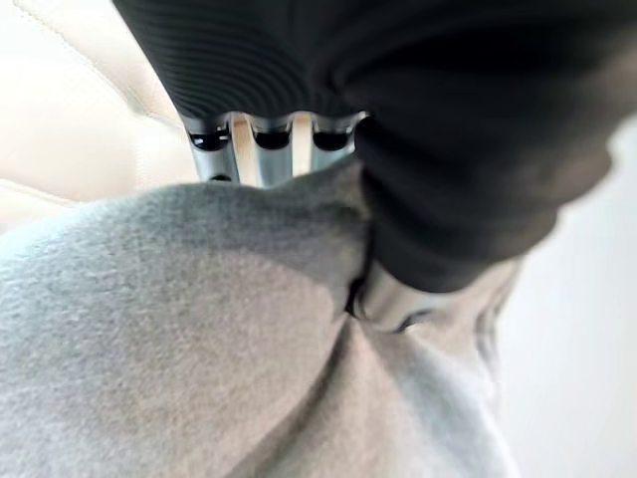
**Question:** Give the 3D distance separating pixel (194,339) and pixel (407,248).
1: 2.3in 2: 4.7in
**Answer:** 1

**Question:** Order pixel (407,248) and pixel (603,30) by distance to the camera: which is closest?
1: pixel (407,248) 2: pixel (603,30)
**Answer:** 2

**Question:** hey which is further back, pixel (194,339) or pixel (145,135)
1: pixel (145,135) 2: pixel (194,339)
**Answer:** 1

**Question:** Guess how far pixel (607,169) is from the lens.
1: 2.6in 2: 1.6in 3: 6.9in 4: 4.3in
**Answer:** 1

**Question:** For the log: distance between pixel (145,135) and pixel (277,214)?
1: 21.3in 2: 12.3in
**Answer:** 1

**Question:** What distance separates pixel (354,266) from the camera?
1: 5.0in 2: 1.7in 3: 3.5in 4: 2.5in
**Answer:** 3

